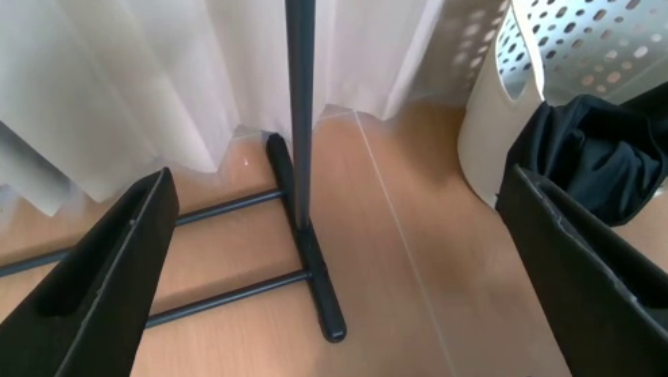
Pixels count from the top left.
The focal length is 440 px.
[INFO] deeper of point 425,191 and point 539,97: Point 425,191.
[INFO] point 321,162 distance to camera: 35 inches.
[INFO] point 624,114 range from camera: 22 inches.
